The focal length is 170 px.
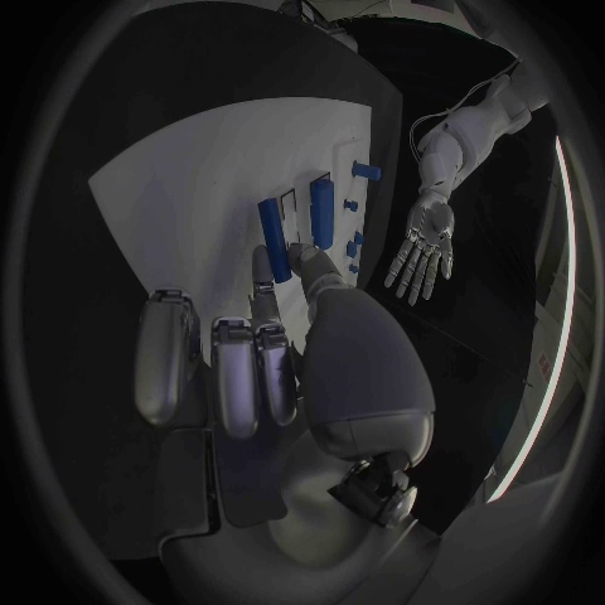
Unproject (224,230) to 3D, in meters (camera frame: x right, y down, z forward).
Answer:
(-0.054, -0.042, 0.113)

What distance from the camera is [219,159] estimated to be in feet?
0.29

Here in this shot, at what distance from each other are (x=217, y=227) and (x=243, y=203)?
2.6 cm

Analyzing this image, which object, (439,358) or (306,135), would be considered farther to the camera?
(439,358)

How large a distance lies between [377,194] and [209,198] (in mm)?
444

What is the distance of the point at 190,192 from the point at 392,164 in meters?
0.63

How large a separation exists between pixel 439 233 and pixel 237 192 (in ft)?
1.12

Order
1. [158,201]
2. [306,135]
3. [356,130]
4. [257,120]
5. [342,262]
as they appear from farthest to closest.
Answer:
[342,262], [356,130], [306,135], [257,120], [158,201]

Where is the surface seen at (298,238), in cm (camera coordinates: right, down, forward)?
(0.0, -5.2, 17.1)

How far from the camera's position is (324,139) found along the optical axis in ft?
0.53

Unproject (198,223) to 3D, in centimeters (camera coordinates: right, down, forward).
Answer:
(-6.5, -4.1, 9.5)

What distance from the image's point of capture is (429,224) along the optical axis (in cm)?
26.9

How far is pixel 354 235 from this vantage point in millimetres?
319

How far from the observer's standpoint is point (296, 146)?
0.450 ft

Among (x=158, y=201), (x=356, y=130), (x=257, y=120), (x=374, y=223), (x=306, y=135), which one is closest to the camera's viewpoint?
(x=158, y=201)

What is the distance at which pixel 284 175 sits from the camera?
0.14 meters

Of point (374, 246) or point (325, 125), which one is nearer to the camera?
point (325, 125)

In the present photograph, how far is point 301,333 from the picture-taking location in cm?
25.4

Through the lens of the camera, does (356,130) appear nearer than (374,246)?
Yes

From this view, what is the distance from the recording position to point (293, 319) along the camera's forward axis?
0.711 ft

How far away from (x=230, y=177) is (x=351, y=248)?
249 mm

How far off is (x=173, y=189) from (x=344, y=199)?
9.07 inches

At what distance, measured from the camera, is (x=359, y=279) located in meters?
0.49
